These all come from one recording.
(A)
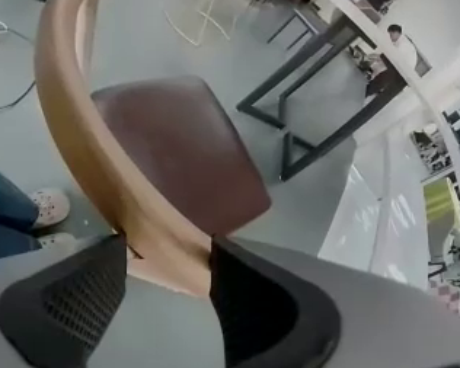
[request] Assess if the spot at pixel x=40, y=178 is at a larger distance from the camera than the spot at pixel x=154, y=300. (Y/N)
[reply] N
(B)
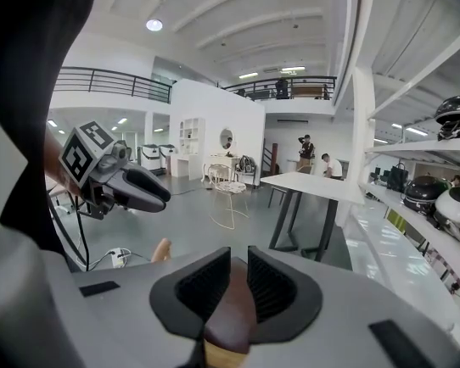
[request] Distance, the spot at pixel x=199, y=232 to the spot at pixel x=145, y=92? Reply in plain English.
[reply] Looks like 520.2 centimeters.
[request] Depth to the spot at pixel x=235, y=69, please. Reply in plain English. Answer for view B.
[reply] That's 563.0 centimeters.
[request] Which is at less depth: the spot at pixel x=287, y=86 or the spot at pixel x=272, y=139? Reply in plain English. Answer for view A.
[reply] Pretty sure it's the spot at pixel x=272, y=139.
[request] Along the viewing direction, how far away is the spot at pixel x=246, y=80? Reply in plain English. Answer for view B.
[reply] About 603.0 centimeters.
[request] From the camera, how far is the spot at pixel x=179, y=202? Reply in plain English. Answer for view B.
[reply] About 215.1 centimeters from the camera.
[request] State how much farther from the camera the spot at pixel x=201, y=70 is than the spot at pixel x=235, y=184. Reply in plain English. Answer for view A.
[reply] The gap is 68.6 centimeters.
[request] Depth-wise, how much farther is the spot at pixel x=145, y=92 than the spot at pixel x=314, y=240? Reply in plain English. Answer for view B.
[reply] Approximately 234.7 centimeters.
